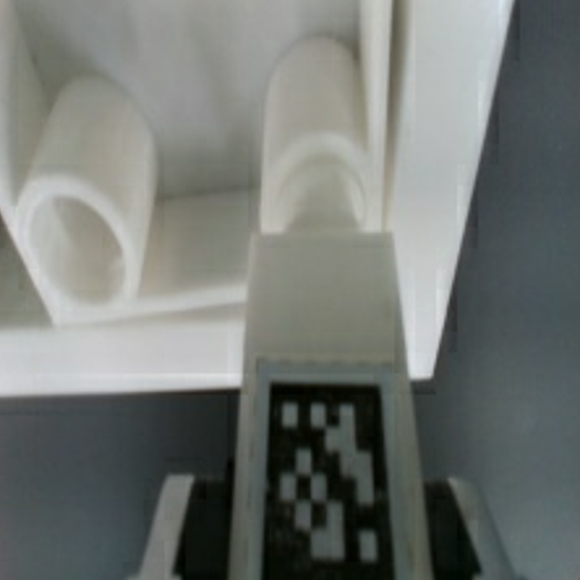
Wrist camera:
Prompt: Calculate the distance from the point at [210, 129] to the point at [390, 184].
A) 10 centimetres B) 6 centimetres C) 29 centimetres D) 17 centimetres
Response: B)

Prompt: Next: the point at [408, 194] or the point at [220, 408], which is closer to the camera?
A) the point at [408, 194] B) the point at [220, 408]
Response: A)

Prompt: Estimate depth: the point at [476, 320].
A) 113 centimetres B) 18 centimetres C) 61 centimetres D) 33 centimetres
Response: B)

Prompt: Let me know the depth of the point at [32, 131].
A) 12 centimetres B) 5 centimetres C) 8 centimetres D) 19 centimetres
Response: A)

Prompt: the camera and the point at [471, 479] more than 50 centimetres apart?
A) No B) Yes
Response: A)

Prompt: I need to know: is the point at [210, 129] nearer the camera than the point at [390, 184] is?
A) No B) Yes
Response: A)

